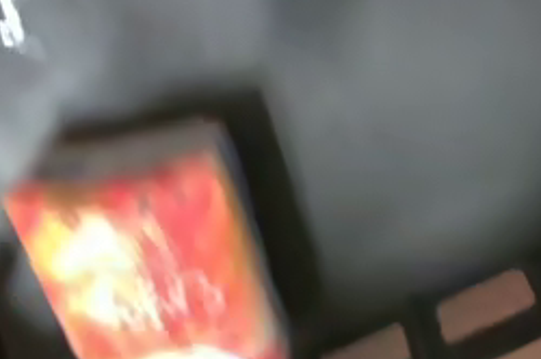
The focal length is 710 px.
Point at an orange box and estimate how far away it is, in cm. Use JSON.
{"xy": [152, 275], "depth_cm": 16.6}
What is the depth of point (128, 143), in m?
0.177
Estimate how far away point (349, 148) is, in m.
0.187
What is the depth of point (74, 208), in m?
0.160
